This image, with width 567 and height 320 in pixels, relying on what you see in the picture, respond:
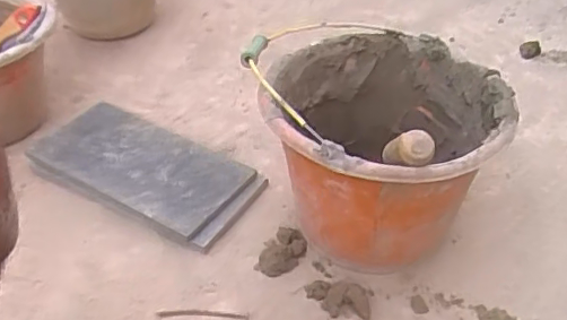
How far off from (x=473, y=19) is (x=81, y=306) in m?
0.923

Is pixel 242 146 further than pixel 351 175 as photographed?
Yes

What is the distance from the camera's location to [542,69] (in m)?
1.111

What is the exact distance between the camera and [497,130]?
0.647 metres

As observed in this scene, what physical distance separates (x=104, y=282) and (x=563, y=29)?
963 millimetres

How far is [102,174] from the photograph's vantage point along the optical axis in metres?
0.865

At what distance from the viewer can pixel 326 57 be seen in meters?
0.815

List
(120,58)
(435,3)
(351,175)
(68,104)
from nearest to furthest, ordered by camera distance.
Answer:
(351,175)
(68,104)
(120,58)
(435,3)

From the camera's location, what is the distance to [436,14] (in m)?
1.288

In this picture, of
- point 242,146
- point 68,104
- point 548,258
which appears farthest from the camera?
point 68,104

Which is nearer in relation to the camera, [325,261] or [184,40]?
[325,261]

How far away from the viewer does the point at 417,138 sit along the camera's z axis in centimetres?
59.7

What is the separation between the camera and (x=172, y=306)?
28.42 inches

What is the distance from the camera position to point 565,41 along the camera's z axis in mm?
1180

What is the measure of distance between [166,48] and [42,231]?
0.498 metres

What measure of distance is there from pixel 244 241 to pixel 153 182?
157 millimetres

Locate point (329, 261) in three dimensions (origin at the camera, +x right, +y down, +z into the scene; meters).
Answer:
(0.056, 0.125, 0.778)

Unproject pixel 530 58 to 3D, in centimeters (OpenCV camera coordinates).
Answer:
(44.6, -18.4, 113.2)

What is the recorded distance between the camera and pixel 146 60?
1160 mm

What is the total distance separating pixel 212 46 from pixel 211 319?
617 mm

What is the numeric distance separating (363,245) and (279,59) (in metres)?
0.243

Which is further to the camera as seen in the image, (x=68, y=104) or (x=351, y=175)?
(x=68, y=104)

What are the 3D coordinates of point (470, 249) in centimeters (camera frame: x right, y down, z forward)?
(23.4, 11.1, 78.6)
